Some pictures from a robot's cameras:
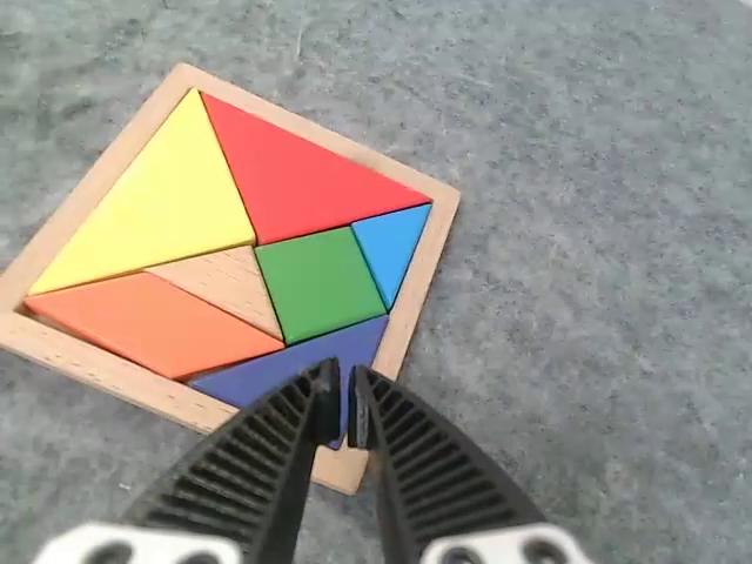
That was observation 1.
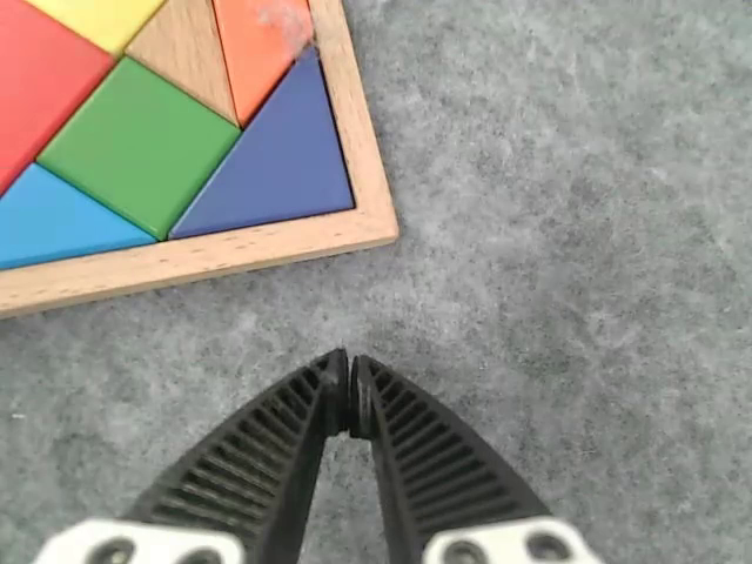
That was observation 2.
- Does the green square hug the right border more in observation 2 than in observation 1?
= no
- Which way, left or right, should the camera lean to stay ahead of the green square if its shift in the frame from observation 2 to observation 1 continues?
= right
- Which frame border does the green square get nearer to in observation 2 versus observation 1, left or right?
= left
